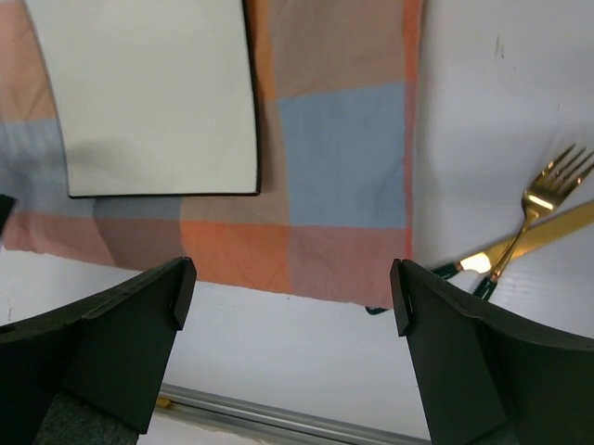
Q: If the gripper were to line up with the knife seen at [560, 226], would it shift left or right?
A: The answer is right.
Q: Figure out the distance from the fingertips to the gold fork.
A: Looks like 20.7 cm.
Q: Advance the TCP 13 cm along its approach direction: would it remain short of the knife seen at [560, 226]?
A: nope
